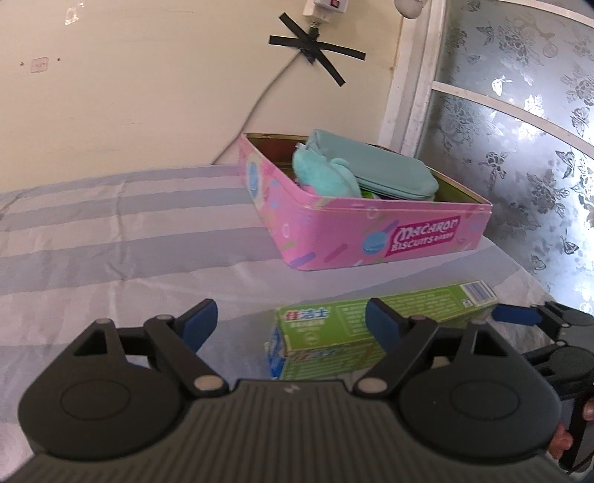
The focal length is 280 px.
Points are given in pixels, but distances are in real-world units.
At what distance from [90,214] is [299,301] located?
270 millimetres

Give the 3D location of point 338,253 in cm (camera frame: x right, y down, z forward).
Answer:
(4.0, 0.9, 24.2)

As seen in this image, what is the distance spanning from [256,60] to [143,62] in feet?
0.62

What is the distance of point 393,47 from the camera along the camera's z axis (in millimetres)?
500

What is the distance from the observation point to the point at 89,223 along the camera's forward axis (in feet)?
0.84

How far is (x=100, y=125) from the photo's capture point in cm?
32.5

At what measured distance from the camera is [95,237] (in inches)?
9.36

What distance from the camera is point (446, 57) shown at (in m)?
0.46

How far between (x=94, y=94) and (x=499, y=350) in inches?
19.76

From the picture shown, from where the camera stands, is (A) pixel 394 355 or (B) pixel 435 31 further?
(B) pixel 435 31

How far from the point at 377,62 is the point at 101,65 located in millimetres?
545

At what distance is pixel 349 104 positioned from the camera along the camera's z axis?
535 mm

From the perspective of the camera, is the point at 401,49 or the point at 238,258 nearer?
the point at 238,258

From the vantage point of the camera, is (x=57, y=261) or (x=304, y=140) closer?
(x=57, y=261)

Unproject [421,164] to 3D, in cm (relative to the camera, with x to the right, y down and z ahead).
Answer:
(21.1, -13.0, 40.7)

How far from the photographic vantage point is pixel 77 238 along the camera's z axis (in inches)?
9.08

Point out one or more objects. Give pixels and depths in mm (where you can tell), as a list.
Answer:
- frosted window (520, 149)
- taped cable (316, 48)
- teal pouch (394, 171): 381 mm
- lavender striped cloth (111, 242): 238 mm
- open tin (371, 238): 245 mm
- teal plush (323, 175): 229 mm

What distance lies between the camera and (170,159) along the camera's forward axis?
1.392 ft
